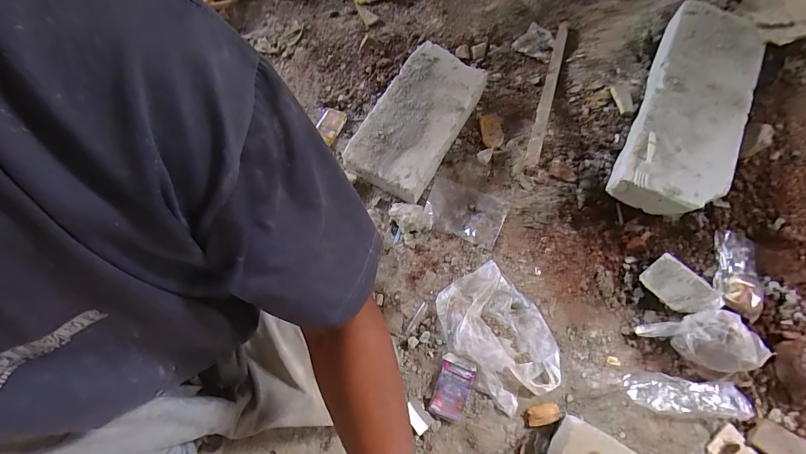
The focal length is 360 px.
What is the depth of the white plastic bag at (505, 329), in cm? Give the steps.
Edges: (455, 280), (541, 395)
Physical size: about 27.4 cm
Apparent size = sqrt((541 - 455)^2 + (395 - 280)^2) = 144 px
Depth = focal length * physical size / apparent size = 360 * 27.4 / 144 = 68.5 cm
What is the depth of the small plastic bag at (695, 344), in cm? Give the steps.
Edges: (642, 324), (757, 368)
Physical size: about 22.5 cm
Apparent size = sqrt((757 - 642)^2 + (368 - 324)^2) = 123 px
Depth = focal length * physical size / apparent size = 360 * 22.5 / 123 = 65.9 cm
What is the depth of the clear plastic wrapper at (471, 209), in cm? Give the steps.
Edges: (426, 199), (501, 227)
Physical size: about 18.0 cm
Apparent size = sqrt((501 - 426)^2 + (227 - 199)^2) = 80 px
Depth = focal length * physical size / apparent size = 360 * 18.0 / 80 = 81.0 cm
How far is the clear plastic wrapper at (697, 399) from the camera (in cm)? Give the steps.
Edges: (623, 388), (752, 405)
Physical size: about 23.3 cm
Apparent size = sqrt((752 - 623)^2 + (405 - 388)^2) = 130 px
Depth = focal length * physical size / apparent size = 360 * 23.3 / 130 = 64.5 cm
